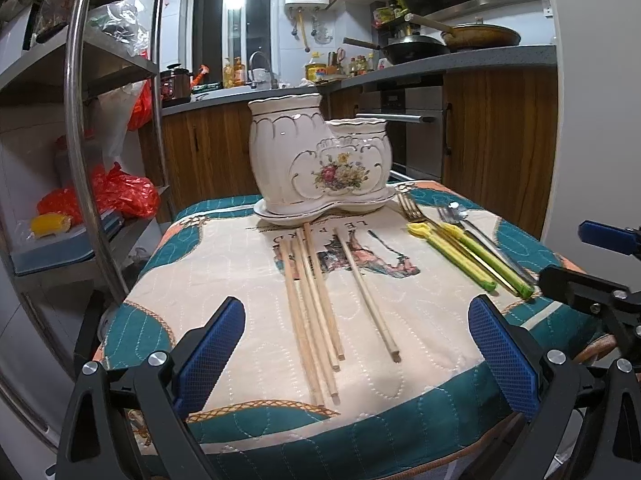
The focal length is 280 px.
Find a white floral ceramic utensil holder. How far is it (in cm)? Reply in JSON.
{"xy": [319, 157], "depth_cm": 29.6}
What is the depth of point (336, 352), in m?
0.153
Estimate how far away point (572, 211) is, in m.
0.340
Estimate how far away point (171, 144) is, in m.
1.331
